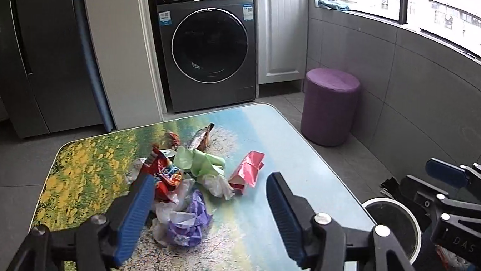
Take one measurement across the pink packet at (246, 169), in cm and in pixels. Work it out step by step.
Physical span ~ 3.6 cm
Endpoints: (239, 164), (257, 177)
Span in the image = sqrt((257 - 239)**2 + (177 - 164)**2) = 22 px
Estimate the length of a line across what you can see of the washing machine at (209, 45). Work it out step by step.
Physical span ~ 59.9 cm
Endpoints: (161, 49), (256, 43)
Span in the image = sqrt((256 - 161)**2 + (49 - 43)**2) = 95 px
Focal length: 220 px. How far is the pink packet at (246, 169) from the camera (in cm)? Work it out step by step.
Distance from the camera = focal length * physical span / span in the image = 220 * 3.6 / 22 = 36.0 cm
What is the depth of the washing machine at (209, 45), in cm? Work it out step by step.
Distance from the camera = focal length * physical span / span in the image = 220 * 59.9 / 95 = 138.7 cm
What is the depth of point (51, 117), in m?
1.30
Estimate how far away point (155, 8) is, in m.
1.16
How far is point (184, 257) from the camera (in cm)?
25.2
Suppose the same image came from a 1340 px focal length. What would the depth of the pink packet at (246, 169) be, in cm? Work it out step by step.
Distance from the camera = focal length * physical span / span in the image = 1340 * 3.6 / 22 = 219.3 cm
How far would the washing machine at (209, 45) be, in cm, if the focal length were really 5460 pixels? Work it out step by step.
Distance from the camera = focal length * physical span / span in the image = 5460 * 59.9 / 95 = 3442.7 cm
